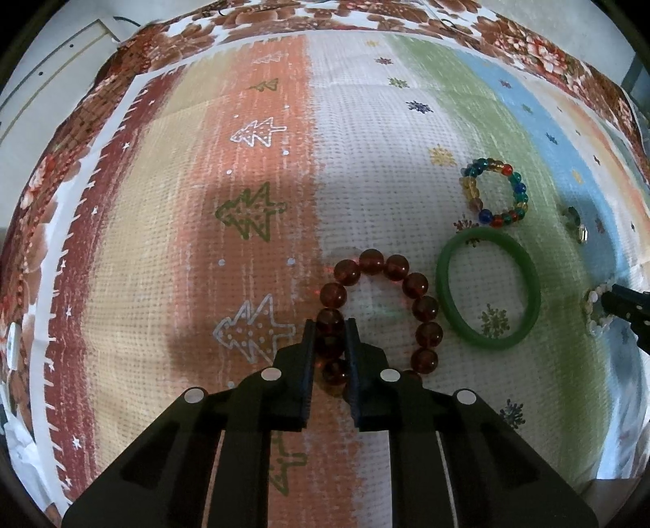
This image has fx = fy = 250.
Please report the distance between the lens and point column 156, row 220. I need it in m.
0.139 m

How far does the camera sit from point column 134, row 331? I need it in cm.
11.3 cm

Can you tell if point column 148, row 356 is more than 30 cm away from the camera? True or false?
False

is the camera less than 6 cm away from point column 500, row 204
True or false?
False

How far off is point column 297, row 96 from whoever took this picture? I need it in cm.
18.0 cm

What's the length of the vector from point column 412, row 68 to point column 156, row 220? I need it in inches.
11.8 in

